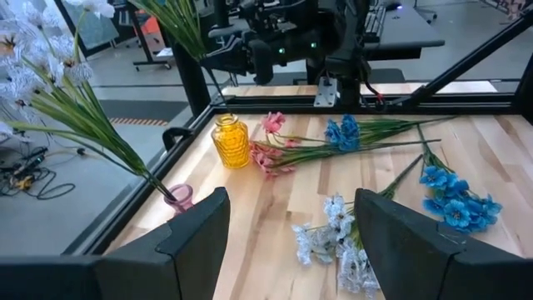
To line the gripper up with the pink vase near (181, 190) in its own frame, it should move 12.6 cm left and 11.3 cm down.
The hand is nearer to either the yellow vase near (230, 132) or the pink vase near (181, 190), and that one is the pink vase.
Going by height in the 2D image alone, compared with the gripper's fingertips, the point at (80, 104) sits higher.
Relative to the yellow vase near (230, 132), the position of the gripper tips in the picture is lower.
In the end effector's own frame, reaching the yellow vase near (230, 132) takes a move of 8.5 cm left, 8.6 cm down and 40.2 cm forward.
